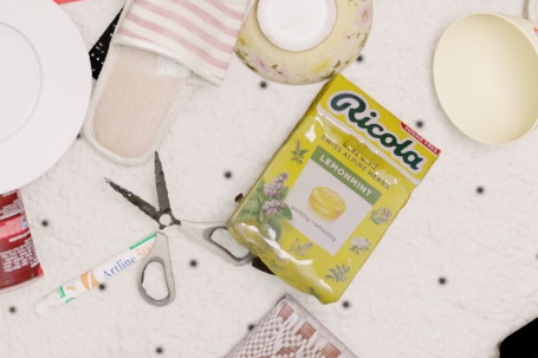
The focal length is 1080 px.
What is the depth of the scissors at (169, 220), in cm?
102.3
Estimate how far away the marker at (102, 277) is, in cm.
104.9
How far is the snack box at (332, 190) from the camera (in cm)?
97.2
